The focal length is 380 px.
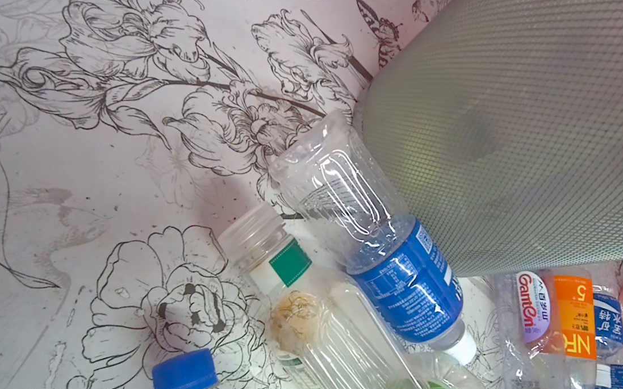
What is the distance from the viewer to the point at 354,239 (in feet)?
0.873

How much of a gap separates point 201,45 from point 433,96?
0.174 meters

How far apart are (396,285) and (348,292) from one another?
4.5 centimetres

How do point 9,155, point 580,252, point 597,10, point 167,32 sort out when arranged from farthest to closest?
point 167,32 > point 580,252 > point 9,155 > point 597,10

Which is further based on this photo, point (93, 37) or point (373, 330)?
point (93, 37)

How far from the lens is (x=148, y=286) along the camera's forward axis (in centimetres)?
22.6

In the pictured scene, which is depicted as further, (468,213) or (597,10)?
(468,213)

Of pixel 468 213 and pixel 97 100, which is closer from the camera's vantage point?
pixel 97 100

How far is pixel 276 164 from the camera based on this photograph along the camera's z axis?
0.907 feet

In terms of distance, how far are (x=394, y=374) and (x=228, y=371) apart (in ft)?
0.338

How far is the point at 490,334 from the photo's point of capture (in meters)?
0.376

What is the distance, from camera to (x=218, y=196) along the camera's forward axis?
26.7 centimetres

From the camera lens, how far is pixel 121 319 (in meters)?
0.215

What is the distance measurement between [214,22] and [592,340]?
450 mm

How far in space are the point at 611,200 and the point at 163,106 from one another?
27.7 centimetres

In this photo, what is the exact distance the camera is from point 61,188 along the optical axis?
0.723 feet

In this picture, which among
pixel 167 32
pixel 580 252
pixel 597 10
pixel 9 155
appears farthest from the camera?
pixel 167 32

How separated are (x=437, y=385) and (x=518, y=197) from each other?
13.0 centimetres

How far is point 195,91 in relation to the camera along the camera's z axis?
11.13 inches

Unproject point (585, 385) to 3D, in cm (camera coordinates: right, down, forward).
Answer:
(27.3, 17.9, 35.5)

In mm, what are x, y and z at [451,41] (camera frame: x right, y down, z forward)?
(96, -97, 264)

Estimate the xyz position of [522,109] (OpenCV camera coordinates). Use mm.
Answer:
(120, -45, 215)

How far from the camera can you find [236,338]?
0.243 m
